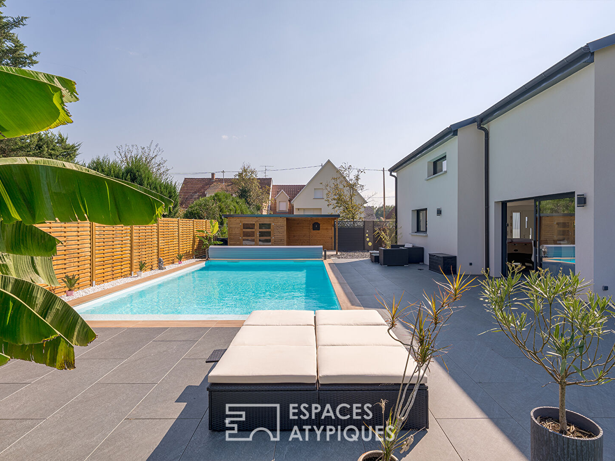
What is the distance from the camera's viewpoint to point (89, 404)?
127 inches

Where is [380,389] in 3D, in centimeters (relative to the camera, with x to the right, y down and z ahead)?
(60, 131, 280)

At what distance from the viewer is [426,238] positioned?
14.5 metres

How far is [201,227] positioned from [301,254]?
553cm

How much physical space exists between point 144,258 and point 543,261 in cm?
1254

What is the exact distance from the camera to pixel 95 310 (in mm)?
7471

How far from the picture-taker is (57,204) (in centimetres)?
215

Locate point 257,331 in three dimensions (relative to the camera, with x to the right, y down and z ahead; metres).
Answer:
(-0.56, 1.15, 3.87)

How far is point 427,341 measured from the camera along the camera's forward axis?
2027 millimetres

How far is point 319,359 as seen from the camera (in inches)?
125

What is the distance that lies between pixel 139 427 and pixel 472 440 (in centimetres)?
270

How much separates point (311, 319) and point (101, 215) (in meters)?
2.89

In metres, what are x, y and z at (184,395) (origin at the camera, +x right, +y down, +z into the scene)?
(-1.22, 1.64, 3.40)

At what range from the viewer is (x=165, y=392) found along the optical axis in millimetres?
3476

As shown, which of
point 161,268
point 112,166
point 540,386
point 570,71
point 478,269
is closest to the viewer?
point 540,386

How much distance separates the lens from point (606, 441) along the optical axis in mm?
2642

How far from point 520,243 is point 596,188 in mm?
4661

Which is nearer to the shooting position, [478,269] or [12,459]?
[12,459]

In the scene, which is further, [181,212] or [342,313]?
[181,212]

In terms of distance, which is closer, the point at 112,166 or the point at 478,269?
the point at 478,269

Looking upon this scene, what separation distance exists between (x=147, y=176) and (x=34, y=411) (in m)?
18.9

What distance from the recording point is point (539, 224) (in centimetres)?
847

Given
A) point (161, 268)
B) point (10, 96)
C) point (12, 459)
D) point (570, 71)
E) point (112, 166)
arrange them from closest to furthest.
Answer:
point (10, 96)
point (12, 459)
point (570, 71)
point (161, 268)
point (112, 166)
